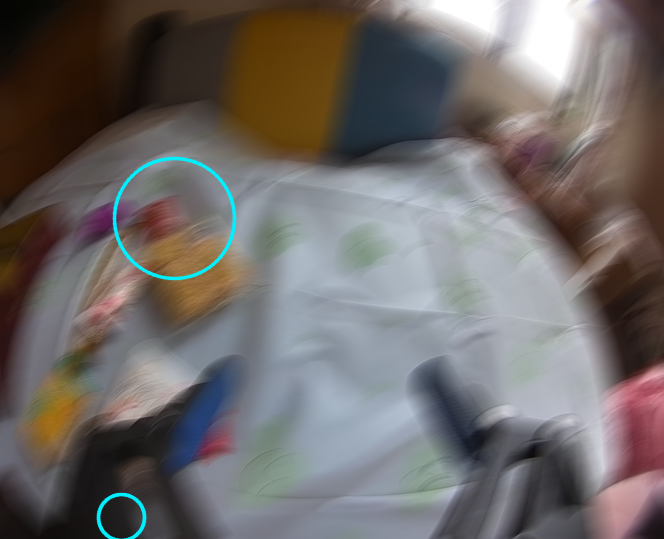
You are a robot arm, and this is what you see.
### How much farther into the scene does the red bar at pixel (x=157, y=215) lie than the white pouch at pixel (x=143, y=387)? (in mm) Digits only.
112

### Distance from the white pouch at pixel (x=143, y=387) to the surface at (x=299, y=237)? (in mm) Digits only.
208

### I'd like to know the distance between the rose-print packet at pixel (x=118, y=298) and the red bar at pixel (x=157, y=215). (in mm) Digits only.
110

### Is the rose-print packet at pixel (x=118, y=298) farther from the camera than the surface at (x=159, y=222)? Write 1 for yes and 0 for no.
0

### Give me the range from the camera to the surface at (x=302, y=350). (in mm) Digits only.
198

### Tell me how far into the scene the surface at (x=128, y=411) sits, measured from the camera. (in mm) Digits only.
109

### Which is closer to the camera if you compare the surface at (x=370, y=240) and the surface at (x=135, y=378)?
surface at (x=135, y=378)

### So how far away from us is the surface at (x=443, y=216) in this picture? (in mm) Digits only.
343

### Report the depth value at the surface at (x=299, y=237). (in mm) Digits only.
269

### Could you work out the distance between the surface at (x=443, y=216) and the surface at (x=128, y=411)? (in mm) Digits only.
423

